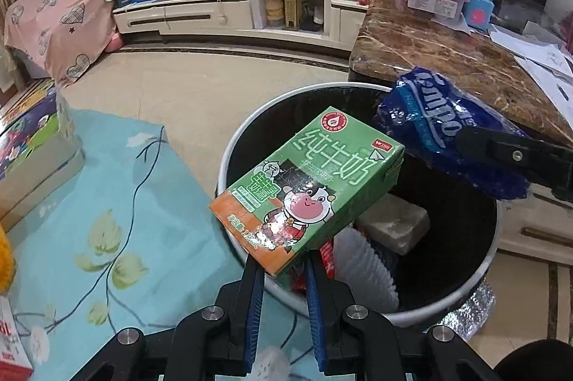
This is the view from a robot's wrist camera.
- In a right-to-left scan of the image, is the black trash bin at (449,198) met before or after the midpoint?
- Before
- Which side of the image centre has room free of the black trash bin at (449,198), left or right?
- Left
